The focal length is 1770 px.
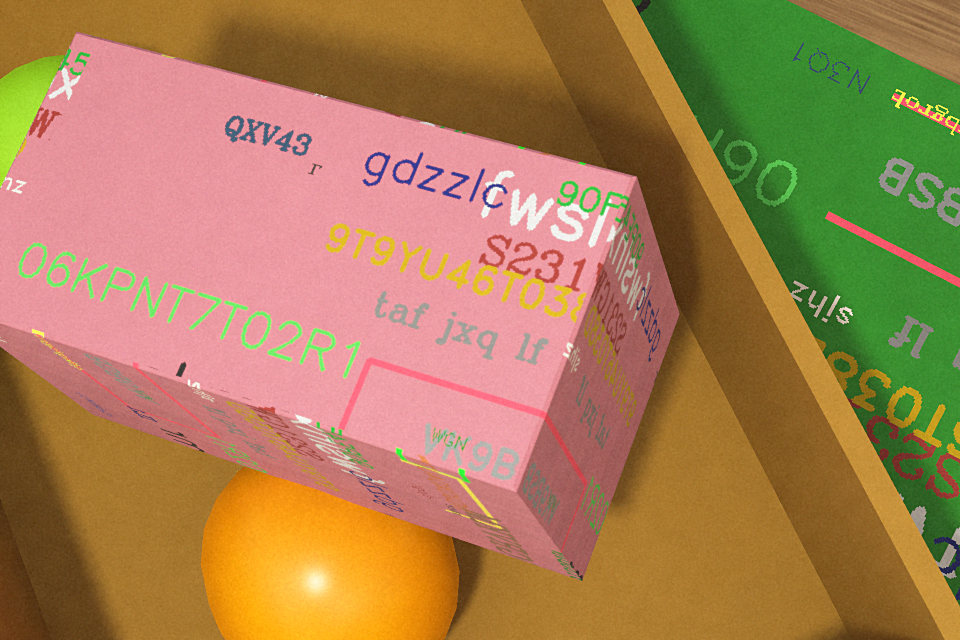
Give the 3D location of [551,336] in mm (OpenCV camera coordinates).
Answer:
(13, 3, 325)

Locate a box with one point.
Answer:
[337,295]

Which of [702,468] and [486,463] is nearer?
[486,463]

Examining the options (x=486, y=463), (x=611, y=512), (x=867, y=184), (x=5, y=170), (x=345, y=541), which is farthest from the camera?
(x=867, y=184)

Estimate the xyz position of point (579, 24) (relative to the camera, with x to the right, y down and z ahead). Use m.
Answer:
(0.026, -0.077, 0.463)

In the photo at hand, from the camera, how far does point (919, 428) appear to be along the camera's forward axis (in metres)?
0.47

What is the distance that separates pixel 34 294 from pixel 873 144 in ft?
0.83

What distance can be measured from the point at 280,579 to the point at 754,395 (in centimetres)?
13.1

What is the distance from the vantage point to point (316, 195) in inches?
13.64

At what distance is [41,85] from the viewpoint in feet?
1.45

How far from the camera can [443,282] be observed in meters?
0.33

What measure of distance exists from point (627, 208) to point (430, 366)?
0.05 m

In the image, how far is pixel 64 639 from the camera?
1.487 ft

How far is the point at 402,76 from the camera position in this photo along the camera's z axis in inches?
19.93

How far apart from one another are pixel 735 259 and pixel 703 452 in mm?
74

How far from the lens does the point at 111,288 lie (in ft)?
1.15

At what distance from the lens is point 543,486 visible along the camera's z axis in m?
0.33
